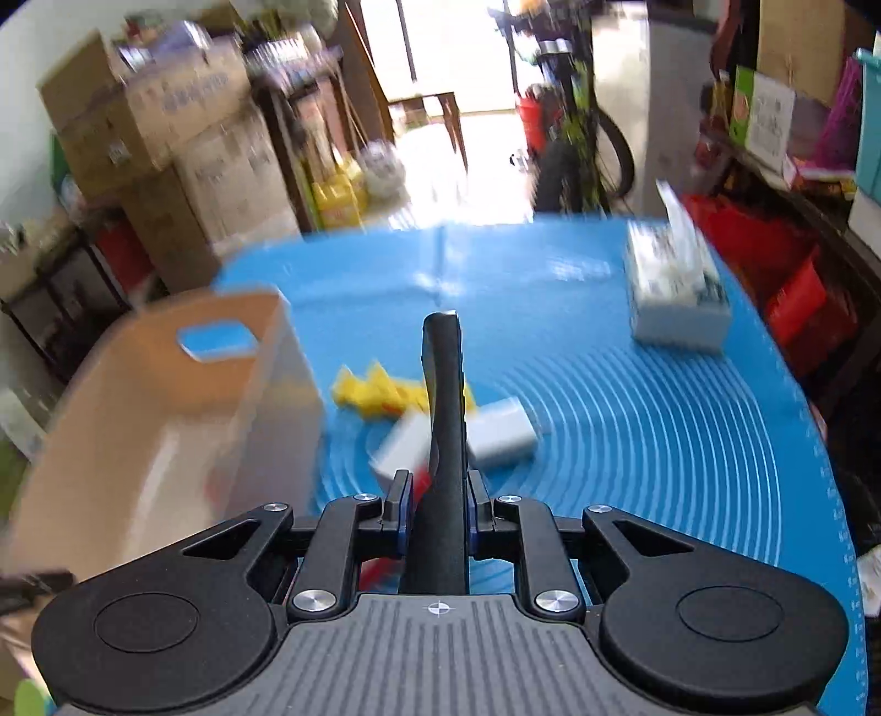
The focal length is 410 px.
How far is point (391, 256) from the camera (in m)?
0.48
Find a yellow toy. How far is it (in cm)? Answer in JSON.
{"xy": [380, 394], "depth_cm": 31.4}
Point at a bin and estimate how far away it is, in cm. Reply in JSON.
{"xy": [160, 408], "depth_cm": 33.0}
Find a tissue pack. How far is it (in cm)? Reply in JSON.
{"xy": [675, 292], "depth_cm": 29.4}
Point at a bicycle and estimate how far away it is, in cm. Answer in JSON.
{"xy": [578, 127], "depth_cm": 76.3}
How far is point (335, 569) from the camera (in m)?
0.07
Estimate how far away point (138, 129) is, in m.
0.51
